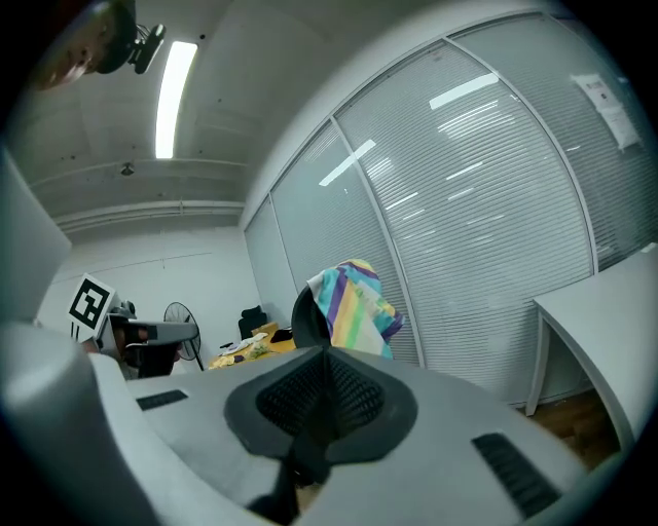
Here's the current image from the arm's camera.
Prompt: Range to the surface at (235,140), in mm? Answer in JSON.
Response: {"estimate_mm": 1808}

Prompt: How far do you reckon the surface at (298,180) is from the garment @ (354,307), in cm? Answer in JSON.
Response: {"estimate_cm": 142.5}

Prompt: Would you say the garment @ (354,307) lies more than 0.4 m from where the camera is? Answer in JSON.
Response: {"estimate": false}

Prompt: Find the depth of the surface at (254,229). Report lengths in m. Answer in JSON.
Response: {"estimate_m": 2.087}

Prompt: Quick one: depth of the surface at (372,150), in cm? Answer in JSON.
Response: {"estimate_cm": 84.5}

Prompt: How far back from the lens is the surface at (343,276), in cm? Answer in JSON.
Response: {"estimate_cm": 33.7}

